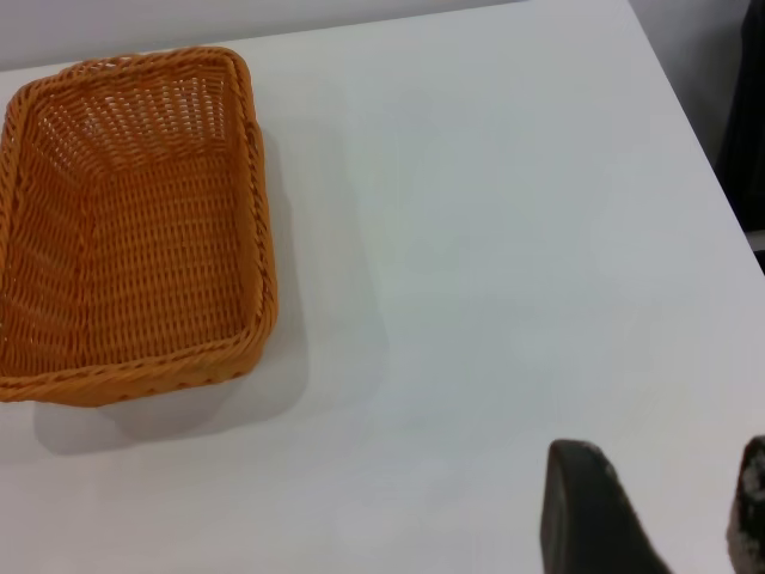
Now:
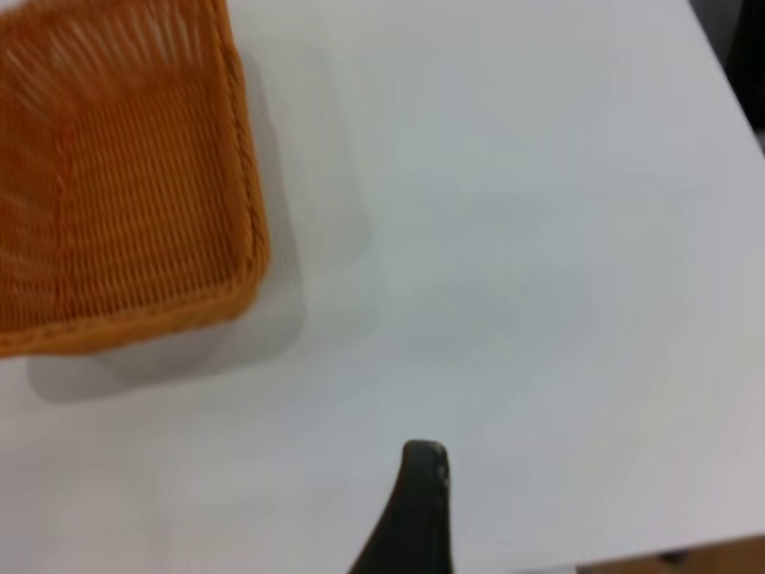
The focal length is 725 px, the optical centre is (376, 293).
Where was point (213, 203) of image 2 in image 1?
[226, 267]
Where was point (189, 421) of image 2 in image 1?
[188, 477]
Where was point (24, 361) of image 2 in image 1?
[32, 410]
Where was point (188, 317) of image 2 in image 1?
[196, 371]
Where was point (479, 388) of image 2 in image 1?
[477, 456]
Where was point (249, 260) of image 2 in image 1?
[258, 316]
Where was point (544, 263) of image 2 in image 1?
[543, 337]
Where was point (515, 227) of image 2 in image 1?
[516, 302]
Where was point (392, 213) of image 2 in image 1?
[398, 283]
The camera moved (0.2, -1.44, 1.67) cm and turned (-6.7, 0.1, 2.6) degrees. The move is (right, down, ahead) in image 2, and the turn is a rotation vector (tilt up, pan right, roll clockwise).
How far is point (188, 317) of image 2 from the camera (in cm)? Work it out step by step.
In image 1: (196, 371)
Lens distortion: small
Without the rotation = (196, 371) rotated by (6.7, -0.1, -2.6) degrees = (198, 294)
Shift in y = 294 - 317 = -23 px
Pixels from centre = 294 - 293 = 1 px
Depth = (focal length · move down - pixels from centre · move ahead) / shift = (725 · (-1.44) - 1 · 1.67) / (-23) = (-1044 - 1.67) / (-23) = -1045.67 / (-23) = 45.5 cm
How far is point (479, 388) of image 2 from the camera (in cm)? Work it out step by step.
In image 1: (477, 456)
Lens distortion: small
Without the rotation = (477, 456) rotated by (6.7, -0.1, -2.6) degrees = (479, 364)
Shift in y = 364 - 388 = -24 px
Pixels from centre = 364 - 293 = 71 px
Depth = (focal length · move down - pixels from centre · move ahead) / shift = (725 · (-1.44) - 71 · 1.67) / (-24) = (-1044 - 118.57) / (-24) = -1162.57 / (-24) = 48.4 cm
